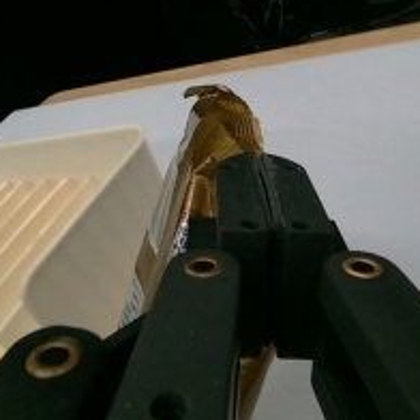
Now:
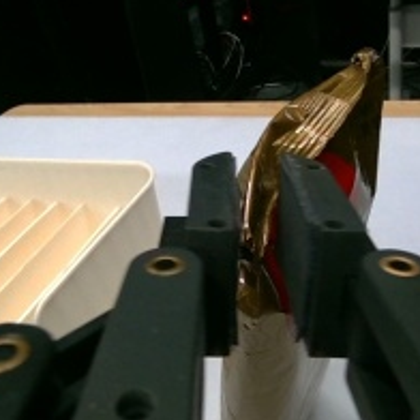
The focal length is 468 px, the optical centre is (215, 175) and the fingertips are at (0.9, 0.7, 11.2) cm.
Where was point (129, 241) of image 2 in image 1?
[123, 204]
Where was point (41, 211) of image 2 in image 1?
[54, 187]
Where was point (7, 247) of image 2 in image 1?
[26, 227]
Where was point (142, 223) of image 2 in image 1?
[137, 185]
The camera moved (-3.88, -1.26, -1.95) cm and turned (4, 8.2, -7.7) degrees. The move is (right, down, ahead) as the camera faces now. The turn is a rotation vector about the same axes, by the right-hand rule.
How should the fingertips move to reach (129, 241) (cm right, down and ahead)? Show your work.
Match in image 1: (123, 204)
Lens distortion: small
With the camera's turn undone = (123, 204) rotated by (-4, -8.2, 7.7) degrees = (45, 221)
Disparity in x = 45 − 129 = -84 px
Pixels from centre = 45 − 215 = -170 px
Depth = (focal length × move right − pixels from centre × move ahead) / disparity = (468 × (-3.88) − (-170) × (-1.95)) / (-84) = (-1815.84 − 331.5) / (-84) = -2147.34 / (-84) = 25.6 cm
Right of the camera = (x − centre x) × depth / focal length = (129 − 215) × 25.6 / 468 = -4.7 cm
Down from the camera = (y − centre y) × depth / focal length = (241 − 175) × 25.6 / 468 = 3.6 cm
Offset = (right, down, depth) − fingertips = (-4.7, 3.6, 25.6) − (0.9, 0.7, 11.2) = (-5.6, 2.9, 14.4) cm
Would closing now pinch that exact spot? no
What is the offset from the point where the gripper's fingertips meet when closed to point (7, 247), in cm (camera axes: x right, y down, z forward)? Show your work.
Match in image 1: (26, 227)
Lens distortion: small
With the camera's turn undone = (26, 227) rotated by (-4, -8.2, 7.7) degrees = (-67, 233)
Disparity in x = -67 − 7 = -74 px
Pixels from centre = -67 − 215 = -282 px
Depth = (focal length × move right − pixels from centre × move ahead) / disparity = (468 × (-3.88) − (-282) × (-1.95)) / (-74) = (-1815.84 − 549.9) / (-74) = -2365.74 / (-74) = 32.0 cm
Right of the camera = (x − centre x) × depth / focal length = (7 − 215) × 32.0 / 468 = -14.2 cm
Down from the camera = (y − centre y) × depth / focal length = (247 − 175) × 32.0 / 468 = 4.9 cm
Offset = (right, down, depth) − fingertips = (-14.2, 4.9, 32.0) − (0.9, 0.7, 11.2) = (-15.1, 4.2, 20.8) cm
Would closing now pinch that exact spot? no
